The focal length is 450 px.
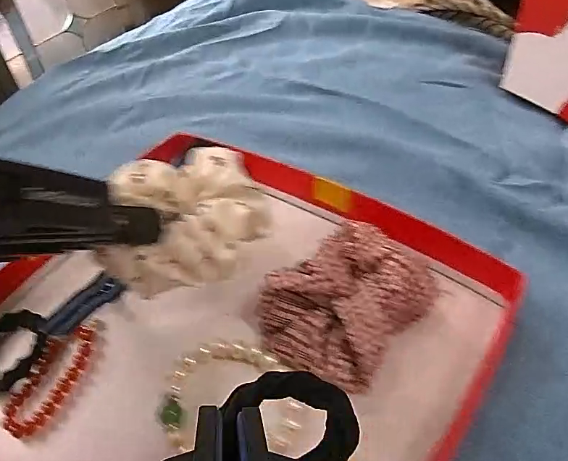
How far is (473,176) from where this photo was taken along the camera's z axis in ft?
0.980

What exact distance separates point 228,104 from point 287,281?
0.799 feet

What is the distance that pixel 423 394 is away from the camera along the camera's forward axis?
0.195 meters

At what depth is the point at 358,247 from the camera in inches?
8.86

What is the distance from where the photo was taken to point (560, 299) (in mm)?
232

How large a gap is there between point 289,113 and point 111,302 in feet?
0.743

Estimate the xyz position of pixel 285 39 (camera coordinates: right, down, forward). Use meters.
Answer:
(0.008, -0.231, 0.502)

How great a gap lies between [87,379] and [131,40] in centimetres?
51.8

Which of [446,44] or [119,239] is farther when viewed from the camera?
[446,44]

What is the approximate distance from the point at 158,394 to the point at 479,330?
17.0 cm

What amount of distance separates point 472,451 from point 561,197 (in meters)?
0.214

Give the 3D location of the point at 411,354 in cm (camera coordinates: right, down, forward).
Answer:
(6.5, 6.0, 21.0)

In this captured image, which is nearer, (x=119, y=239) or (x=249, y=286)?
(x=119, y=239)

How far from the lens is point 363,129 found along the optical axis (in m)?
0.351

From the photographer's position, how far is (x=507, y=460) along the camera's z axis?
173mm

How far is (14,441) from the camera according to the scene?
0.181m

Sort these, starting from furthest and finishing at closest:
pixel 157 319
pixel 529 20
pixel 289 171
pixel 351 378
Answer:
pixel 529 20 > pixel 289 171 > pixel 157 319 > pixel 351 378

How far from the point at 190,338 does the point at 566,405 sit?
0.207 metres

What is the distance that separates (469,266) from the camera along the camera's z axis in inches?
9.04

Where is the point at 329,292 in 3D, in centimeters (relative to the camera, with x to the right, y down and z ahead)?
(2.1, 2.8, 20.4)

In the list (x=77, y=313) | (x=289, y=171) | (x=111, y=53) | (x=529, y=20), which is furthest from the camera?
(x=111, y=53)

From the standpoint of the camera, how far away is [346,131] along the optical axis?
1.136 ft

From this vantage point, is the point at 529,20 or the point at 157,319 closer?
the point at 157,319
